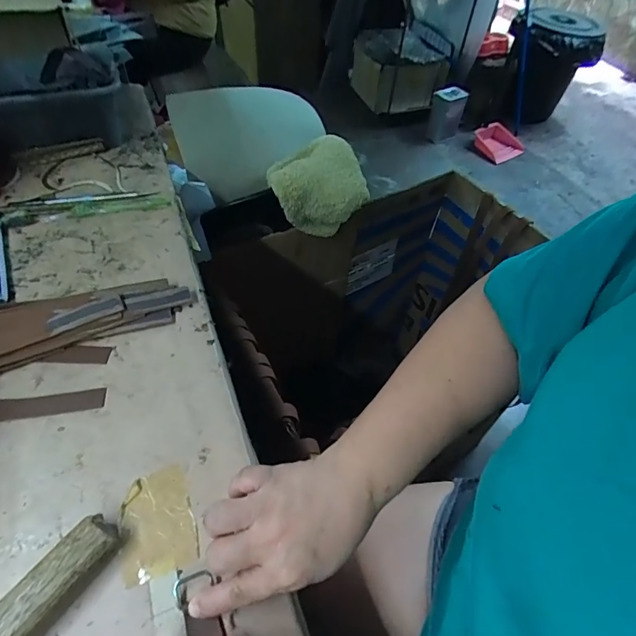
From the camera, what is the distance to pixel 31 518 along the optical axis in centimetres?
30.8

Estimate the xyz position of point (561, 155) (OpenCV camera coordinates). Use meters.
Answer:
(1.264, -0.842, 2.201)

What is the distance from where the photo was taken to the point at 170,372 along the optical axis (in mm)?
389

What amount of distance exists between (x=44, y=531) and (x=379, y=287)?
92.7cm

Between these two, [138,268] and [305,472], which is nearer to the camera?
[305,472]

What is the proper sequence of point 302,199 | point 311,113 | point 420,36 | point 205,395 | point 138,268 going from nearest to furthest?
point 205,395
point 138,268
point 302,199
point 311,113
point 420,36

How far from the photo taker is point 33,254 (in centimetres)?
47.0

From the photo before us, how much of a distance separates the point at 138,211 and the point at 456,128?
201.9 centimetres

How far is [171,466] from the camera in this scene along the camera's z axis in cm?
33.6

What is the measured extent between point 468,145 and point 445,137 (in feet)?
0.422

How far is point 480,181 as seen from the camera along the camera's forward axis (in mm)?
2048

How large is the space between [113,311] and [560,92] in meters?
2.722

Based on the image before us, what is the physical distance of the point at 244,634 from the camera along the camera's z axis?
0.275 metres

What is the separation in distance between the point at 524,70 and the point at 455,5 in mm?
475

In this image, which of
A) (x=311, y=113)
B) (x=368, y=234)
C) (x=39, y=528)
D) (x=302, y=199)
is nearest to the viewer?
(x=39, y=528)

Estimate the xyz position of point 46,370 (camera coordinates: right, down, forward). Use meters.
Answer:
(-0.243, 0.047, 0.380)

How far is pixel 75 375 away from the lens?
378mm

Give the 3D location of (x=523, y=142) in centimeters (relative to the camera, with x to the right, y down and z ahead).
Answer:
(106.2, -90.5, 218.4)

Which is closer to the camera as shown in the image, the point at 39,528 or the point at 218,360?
the point at 39,528

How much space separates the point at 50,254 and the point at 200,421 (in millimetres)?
277

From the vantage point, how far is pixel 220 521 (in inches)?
10.42

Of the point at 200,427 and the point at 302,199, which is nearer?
the point at 200,427

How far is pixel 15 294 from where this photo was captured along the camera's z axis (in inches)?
17.09
